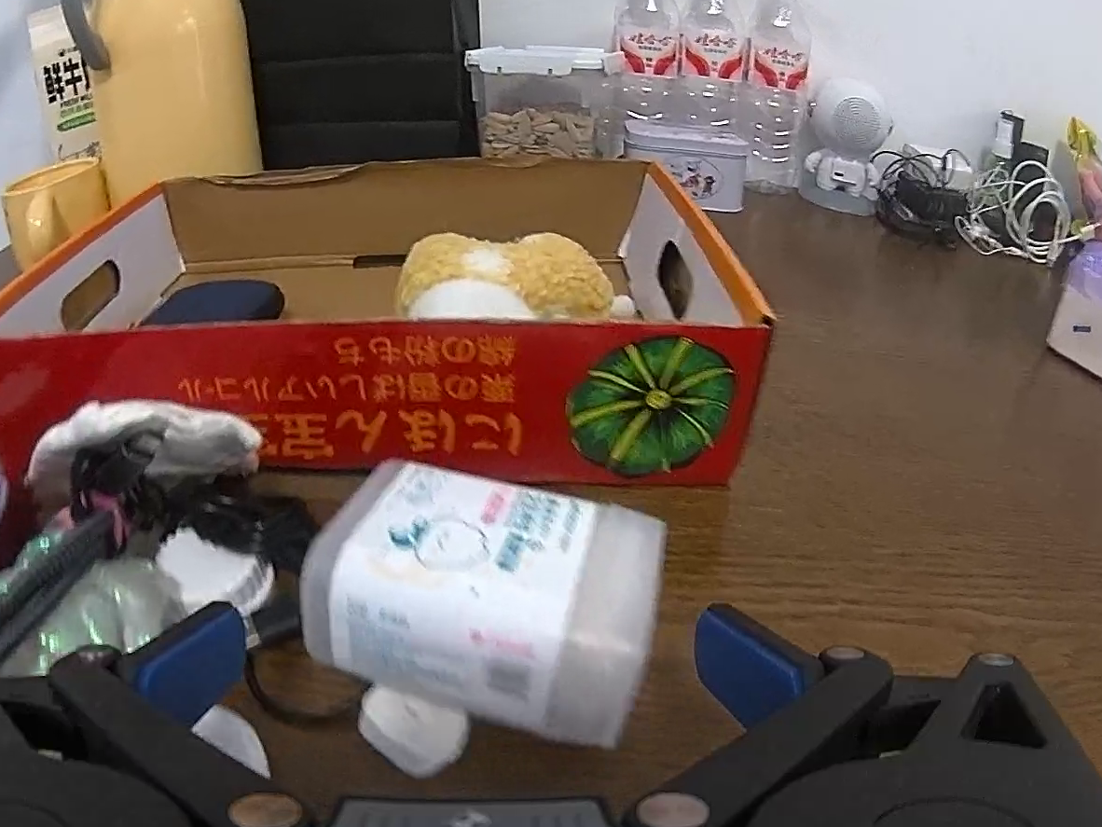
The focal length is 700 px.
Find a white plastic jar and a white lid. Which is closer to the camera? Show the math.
White plastic jar: pixel (486, 598), depth ≈ 15.6 cm
White lid: pixel (215, 570), depth ≈ 20.9 cm
Comparison: 15.6 < 20.9
Closer: white plastic jar
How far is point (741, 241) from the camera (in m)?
0.488
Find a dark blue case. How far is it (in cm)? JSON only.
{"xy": [215, 304], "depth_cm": 34.8}
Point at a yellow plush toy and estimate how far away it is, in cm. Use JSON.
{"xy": [504, 276], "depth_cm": 29.2}
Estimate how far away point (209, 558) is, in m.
0.212
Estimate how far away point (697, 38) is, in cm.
53.5
